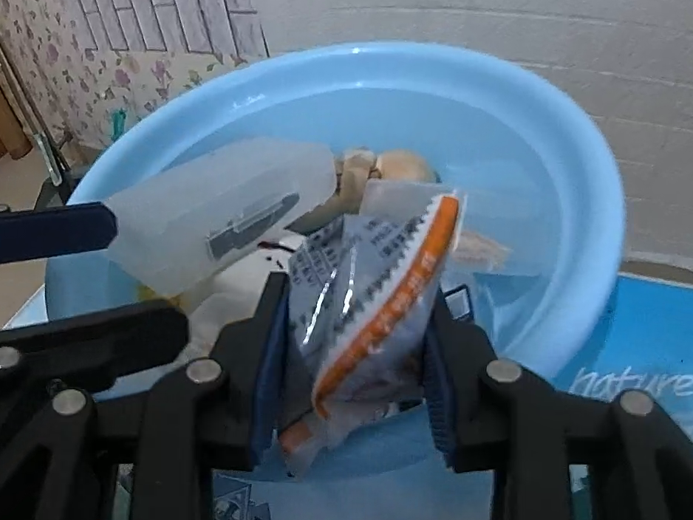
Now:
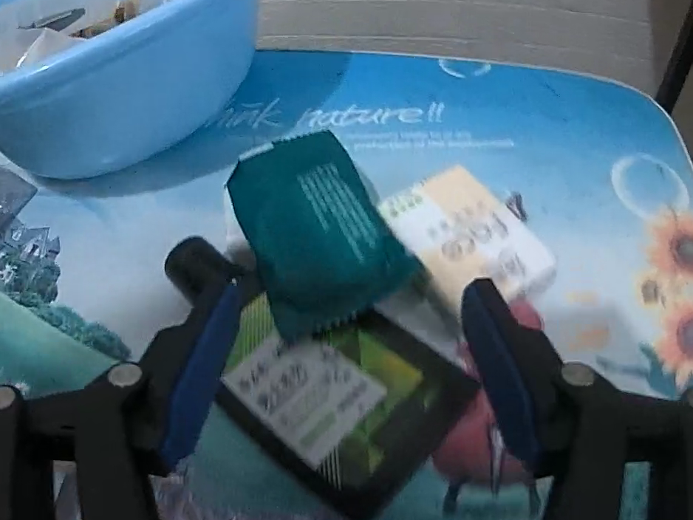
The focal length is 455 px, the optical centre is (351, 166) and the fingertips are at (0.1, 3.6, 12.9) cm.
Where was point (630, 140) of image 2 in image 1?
out of view
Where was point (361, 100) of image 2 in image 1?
[634, 356]
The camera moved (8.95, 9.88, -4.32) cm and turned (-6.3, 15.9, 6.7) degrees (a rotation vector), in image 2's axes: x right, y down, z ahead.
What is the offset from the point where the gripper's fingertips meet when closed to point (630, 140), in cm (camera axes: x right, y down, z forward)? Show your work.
Match in image 1: out of view, so can't triangulate
Estimated depth ≈ 22.9 cm
Right of the camera ≈ 16.3 cm
Down from the camera ≈ -1.5 cm
Offset = (right, down, depth) − fingertips = (16.3, -1.5, 22.9) − (0.1, 3.6, 12.9) = (16.2, -5.1, 10.0) cm
Between the fingers? no
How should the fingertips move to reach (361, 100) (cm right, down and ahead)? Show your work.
Match in image 1: (634, 356)
Lens distortion: too large to triangulate
Estimated depth ≈ 26.5 cm
Right of the camera = (x − centre x) × depth ÷ focal length = (361 − 351) × 26.5 ÷ 455 = 0.6 cm
Down from the camera = (y − centre y) × depth ÷ focal length = (100 − 166) × 26.5 ÷ 455 = -3.8 cm
Offset = (right, down, depth) − fingertips = (0.6, -3.8, 26.5) − (0.1, 3.6, 12.9) = (0.5, -7.4, 13.6) cm
Between the fingers? no
